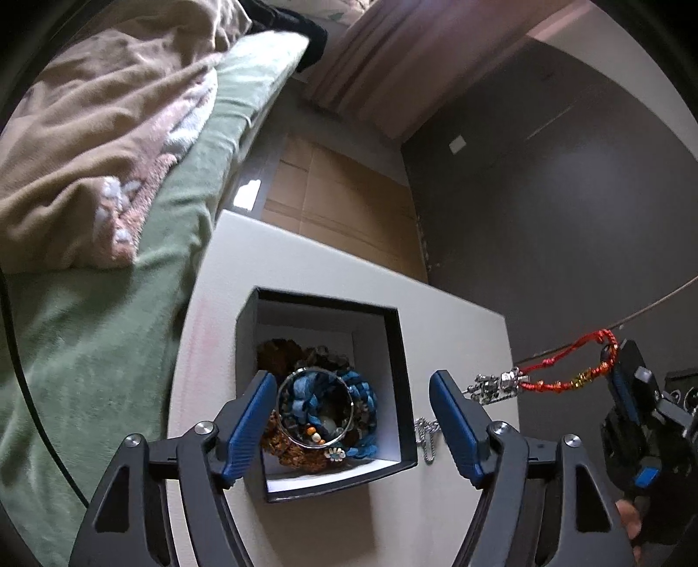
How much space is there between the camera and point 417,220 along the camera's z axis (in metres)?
1.197

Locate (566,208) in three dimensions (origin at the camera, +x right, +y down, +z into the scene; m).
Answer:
(0.653, -0.287, 0.580)

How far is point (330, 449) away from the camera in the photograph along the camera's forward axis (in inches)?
5.85

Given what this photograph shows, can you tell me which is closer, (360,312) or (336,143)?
(360,312)

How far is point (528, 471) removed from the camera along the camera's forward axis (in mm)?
59

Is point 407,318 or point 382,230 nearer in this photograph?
point 407,318

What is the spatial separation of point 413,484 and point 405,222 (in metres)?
1.088

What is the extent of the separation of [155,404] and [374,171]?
1277mm

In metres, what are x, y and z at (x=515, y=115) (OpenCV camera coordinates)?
(0.681, -0.777, 0.753)

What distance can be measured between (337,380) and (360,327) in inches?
2.27

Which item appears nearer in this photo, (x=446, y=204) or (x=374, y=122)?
(x=446, y=204)

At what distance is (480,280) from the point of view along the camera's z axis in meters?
0.842

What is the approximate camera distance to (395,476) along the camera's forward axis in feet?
0.652

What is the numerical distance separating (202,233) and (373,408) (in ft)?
0.693

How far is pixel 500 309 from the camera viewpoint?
0.752 m

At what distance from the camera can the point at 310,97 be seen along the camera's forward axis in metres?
1.085

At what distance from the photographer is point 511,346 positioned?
686 mm
